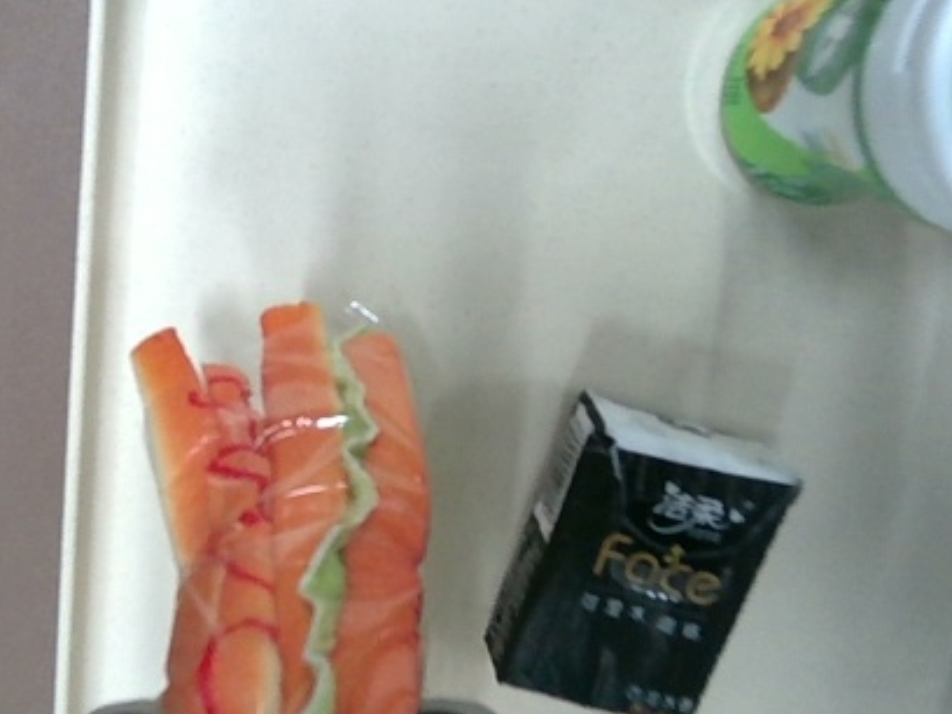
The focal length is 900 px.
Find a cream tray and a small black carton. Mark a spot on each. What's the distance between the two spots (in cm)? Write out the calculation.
Cream tray: pixel (379, 89), depth ~ 21.2 cm
Small black carton: pixel (645, 556), depth ~ 21.1 cm
Difference across the image ~ 12.7 cm
Depth difference = 21.2 - 21.1 = 0.1 cm
Distance = sqrt(difference across the image**2 + depth difference**2) = sqrt(12.7**2 + 0.1**2) = 12.7 cm
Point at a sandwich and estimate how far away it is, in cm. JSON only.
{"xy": [288, 577], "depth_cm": 13.1}
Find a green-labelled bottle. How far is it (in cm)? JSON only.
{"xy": [927, 80], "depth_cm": 13.5}
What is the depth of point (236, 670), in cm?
12.1
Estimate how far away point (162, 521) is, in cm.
23.6
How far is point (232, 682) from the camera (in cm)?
12.0
